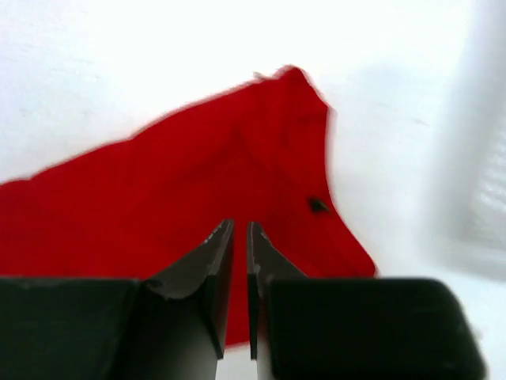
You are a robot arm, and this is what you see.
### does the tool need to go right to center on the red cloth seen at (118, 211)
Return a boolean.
False

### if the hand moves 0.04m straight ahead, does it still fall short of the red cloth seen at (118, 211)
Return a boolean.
True

